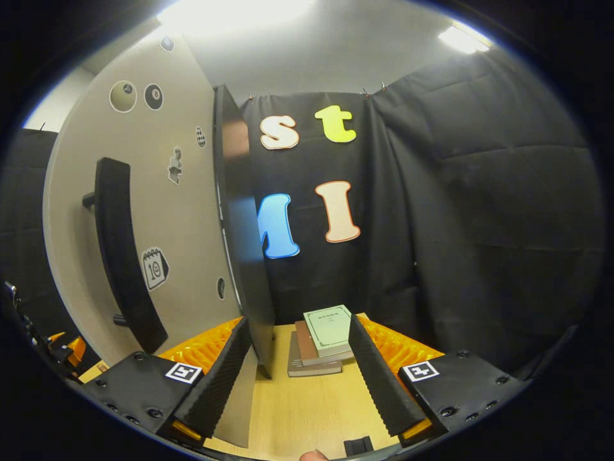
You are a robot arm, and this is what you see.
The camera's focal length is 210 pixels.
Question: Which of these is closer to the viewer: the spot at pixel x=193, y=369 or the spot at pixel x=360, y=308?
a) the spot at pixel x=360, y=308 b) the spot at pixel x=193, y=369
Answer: b

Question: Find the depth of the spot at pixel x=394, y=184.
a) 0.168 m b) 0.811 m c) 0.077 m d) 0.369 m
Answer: b

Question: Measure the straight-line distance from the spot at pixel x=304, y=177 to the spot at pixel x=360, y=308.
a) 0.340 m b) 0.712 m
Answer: b

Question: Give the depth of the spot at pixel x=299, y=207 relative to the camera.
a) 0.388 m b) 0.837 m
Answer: b

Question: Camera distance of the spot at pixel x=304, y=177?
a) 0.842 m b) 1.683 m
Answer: a

